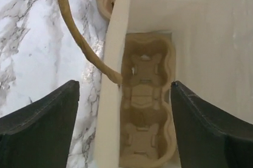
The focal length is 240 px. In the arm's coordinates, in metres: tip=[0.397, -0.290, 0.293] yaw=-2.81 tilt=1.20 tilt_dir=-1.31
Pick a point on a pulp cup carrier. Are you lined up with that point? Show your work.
Pulp cup carrier: pixel (148, 102)
Going straight down, the gripper lands at: (99, 116)
Offset right in the picture ≈ 0.073 m
Offset up in the picture ≈ 0.020 m
Picture right, in the arm's axes = (cos(yaw), sin(yaw)) = (cos(-2.81), sin(-2.81)) = (-0.946, -0.326)
Picture up, in the arm's axes = (-sin(yaw), cos(yaw)) = (0.326, -0.946)
Move = offset right * picture right + offset up * picture up = 0.073 * (-0.946, -0.326) + 0.020 * (0.326, -0.946) = (-0.063, -0.043) m
Target = tip + move = (0.397, -0.290) + (-0.063, -0.043) = (0.334, -0.333) m
Distance to move = sqrt((-0.063)^2 + (-0.043)^2) = 0.076 m
Lined up (within 0.02 m)? 0.076 >= 0.02, so no
